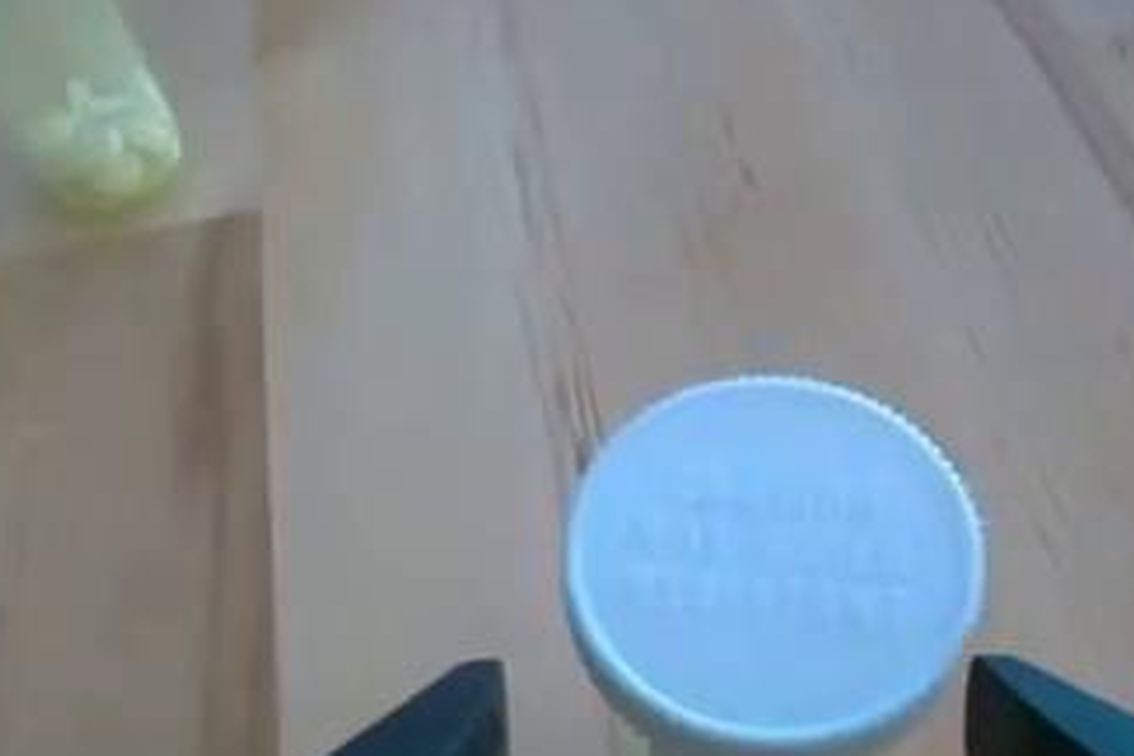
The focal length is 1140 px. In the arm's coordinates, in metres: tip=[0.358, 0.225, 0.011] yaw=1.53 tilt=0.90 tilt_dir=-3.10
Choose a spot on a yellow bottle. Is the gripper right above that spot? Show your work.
Yellow bottle: at (771, 635)
Spot straight below the gripper: (762, 703)
Offset right in the image ≈ 0.000 m
Offset up in the image ≈ -0.012 m (measured parallel to the ground, though from here the point appears above the landing spot)
Image right, in the arm's axes = (cos(yaw), sin(yaw)) = (cos(1.53), sin(1.53)) = (0.041, 0.999)
Image up, in the arm's axes = (-sin(yaw), cos(yaw)) = (-0.999, 0.041)
Move = offset right × image right + offset up × image up = 0.000 × (0.041, 0.999) + (-0.012) × (-0.999, 0.041) = (0.012, 0.000) m
Goal = tip + move = (0.358, 0.225) + (0.012, 0.000) = (0.370, 0.225) m
Distance to move = √(0.012² + 0.000²) = 0.012 m
Lined up (within 0.02 m)? 0.012 < 0.02, so yes
